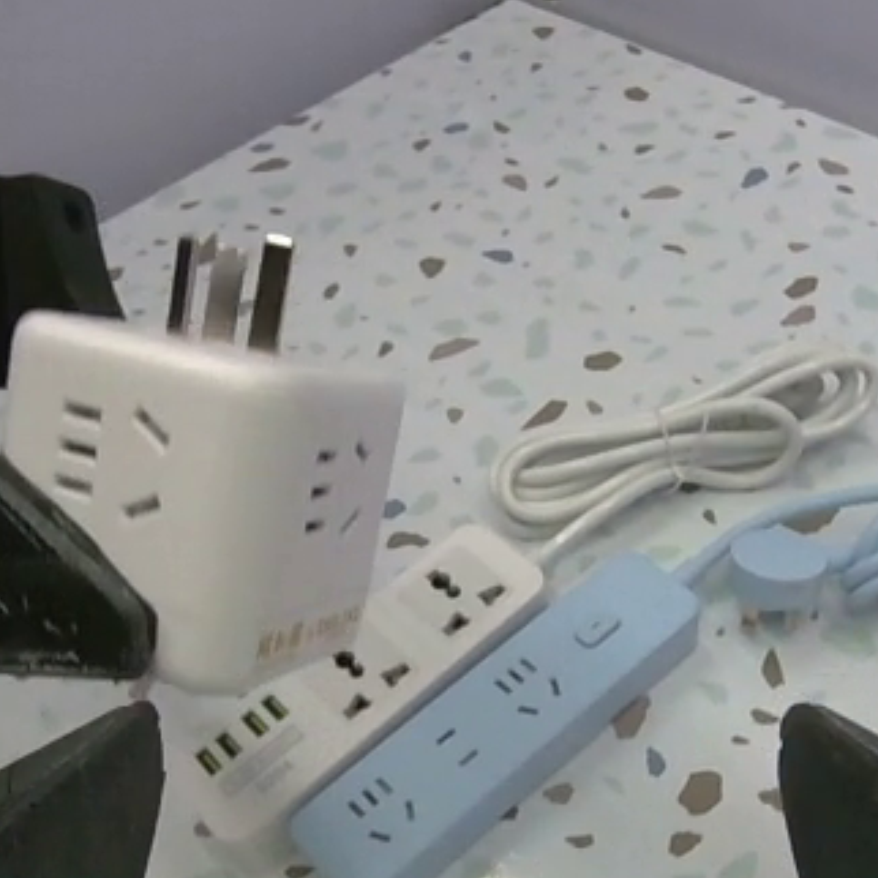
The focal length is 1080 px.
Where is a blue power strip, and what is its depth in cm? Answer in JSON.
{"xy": [421, 797], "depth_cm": 37.7}
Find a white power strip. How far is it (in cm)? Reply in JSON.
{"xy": [276, 743], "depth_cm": 39.5}
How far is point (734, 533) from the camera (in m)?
0.438
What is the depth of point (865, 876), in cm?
11.7
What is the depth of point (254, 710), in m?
0.406
